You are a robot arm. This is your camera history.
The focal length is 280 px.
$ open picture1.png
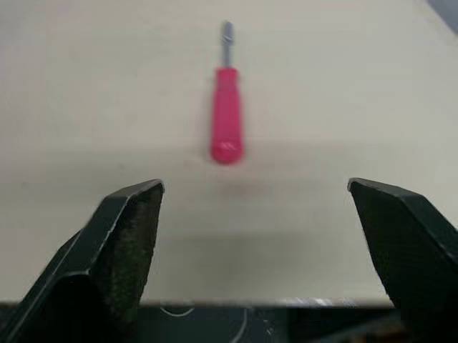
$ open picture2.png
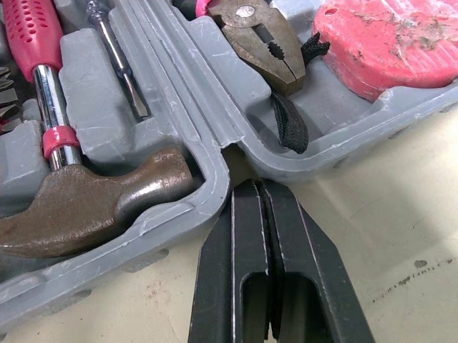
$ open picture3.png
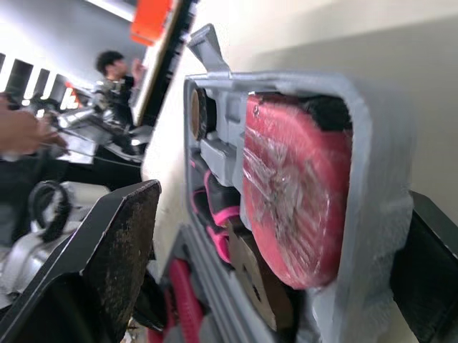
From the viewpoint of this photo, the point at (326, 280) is 69 mm away.
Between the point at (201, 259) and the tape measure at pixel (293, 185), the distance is 162 mm.
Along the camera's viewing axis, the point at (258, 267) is 123 mm out.
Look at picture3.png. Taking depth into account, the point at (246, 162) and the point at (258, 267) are 47 mm apart.
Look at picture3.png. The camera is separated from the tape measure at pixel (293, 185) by 76 mm.
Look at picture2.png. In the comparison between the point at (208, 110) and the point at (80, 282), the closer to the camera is the point at (80, 282).
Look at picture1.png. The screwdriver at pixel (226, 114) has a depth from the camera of 190 mm.
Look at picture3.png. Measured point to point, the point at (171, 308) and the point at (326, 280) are 232 mm apart.
